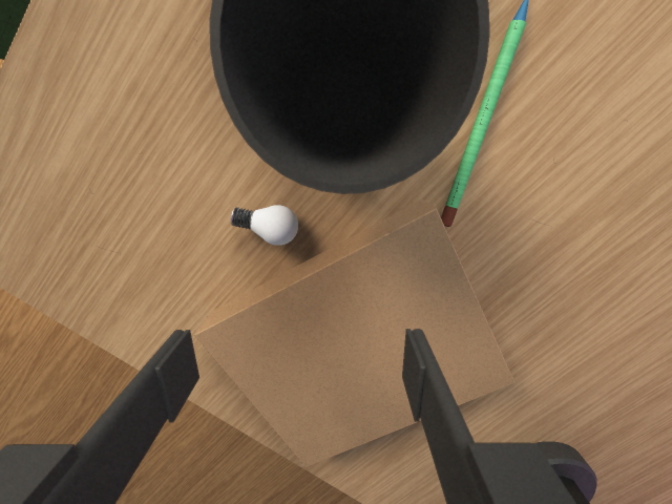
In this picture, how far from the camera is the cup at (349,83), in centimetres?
18.9 cm.

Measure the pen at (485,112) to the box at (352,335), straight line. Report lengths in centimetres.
17.2 cm.

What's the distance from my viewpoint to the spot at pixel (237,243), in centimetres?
22.8 cm.

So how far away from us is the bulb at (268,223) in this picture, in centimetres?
19.5 cm.

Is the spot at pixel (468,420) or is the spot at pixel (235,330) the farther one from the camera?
The spot at pixel (468,420).

